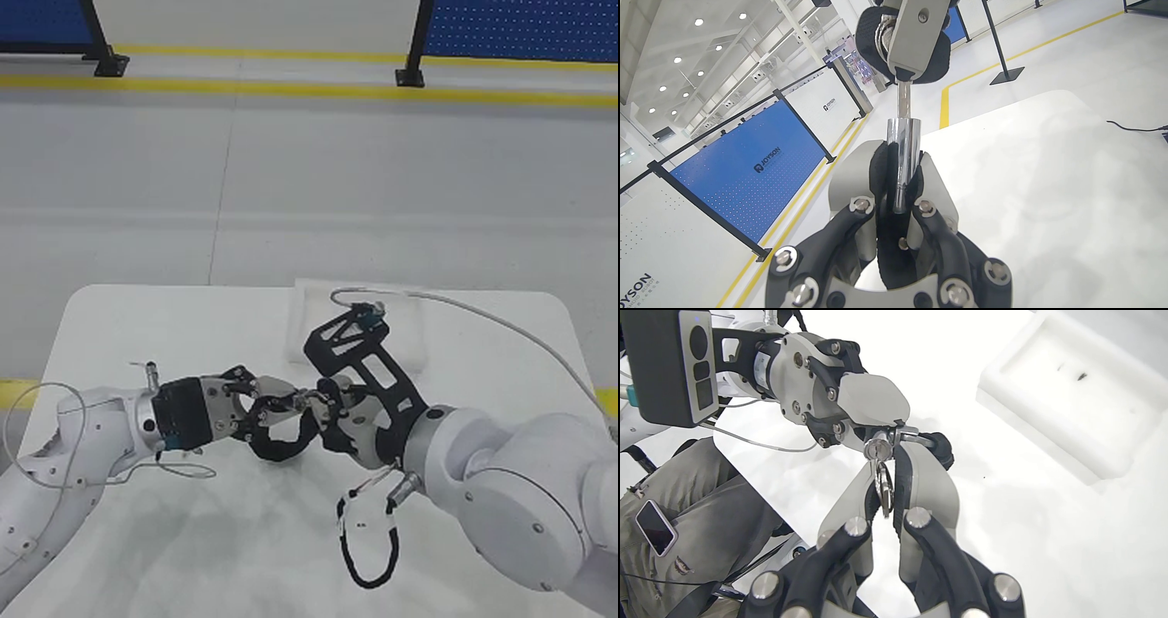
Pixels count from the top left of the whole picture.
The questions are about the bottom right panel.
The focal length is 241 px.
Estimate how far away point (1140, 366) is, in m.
0.321
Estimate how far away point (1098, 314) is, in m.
0.943
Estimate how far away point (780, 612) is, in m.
0.066
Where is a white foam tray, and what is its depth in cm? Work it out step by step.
Position in the image: (1085, 456)
Endpoints: (1047, 438), (1111, 344)
Apparent size = √((1111 − 1047)² + (438 − 344)²) = 114 px
True size ≈ 16.9 cm
Distance = focal length × true size ÷ apparent size = 241 × 16.9 ÷ 114 = 35.7 cm
